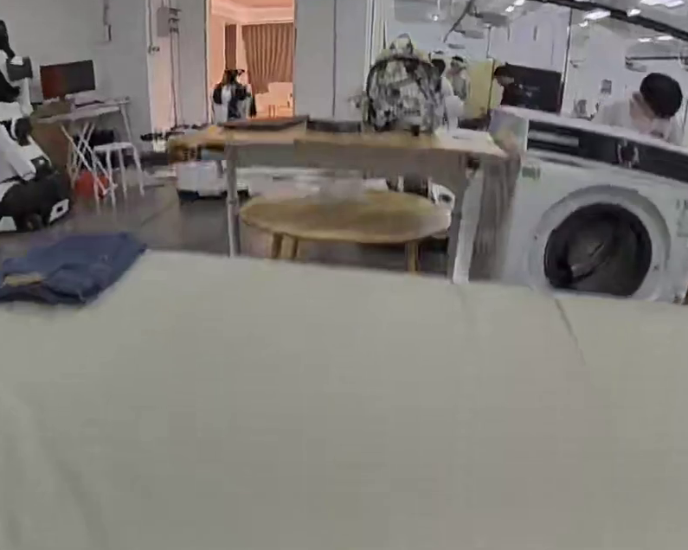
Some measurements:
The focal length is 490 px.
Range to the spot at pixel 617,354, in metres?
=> Roughly 0.641 metres.
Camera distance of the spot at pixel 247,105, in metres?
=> Roughly 3.526 metres.
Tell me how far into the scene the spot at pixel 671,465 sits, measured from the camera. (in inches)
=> Roughly 16.6 inches.
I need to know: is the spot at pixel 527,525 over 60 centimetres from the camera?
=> Nope.
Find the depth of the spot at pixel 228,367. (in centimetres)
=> Roughly 54.8 centimetres.
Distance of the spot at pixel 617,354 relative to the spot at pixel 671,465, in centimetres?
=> Roughly 24.0 centimetres.
